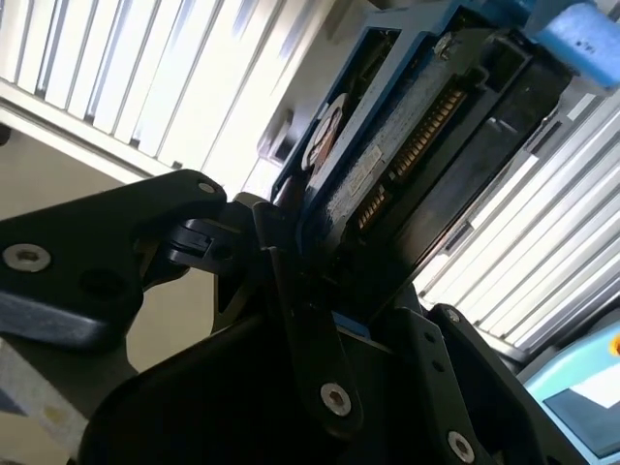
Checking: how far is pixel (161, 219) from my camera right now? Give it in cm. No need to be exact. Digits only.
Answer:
9
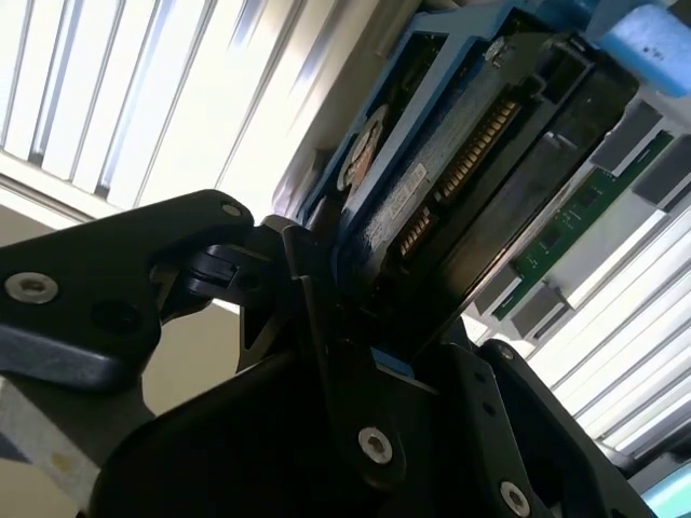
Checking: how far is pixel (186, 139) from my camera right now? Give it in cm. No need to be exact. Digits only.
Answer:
25
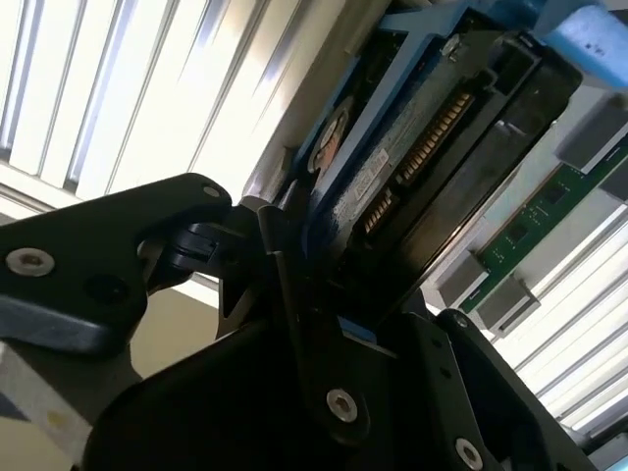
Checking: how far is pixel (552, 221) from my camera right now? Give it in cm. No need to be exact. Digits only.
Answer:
23
